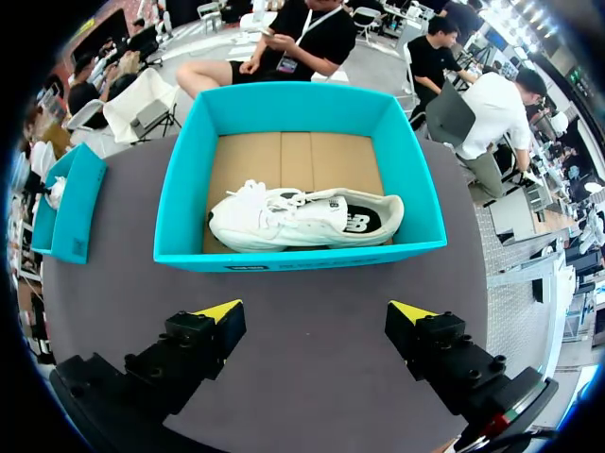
1. what depth is the spot at (487, 231) at
Depth: 55.5 in.
2. Less than 6 in from the camera: is that where the spot at (167, 314) is? (Y/N)
N
3. Report the depth value at the spot at (316, 106).
I'd estimate 13.0 in.
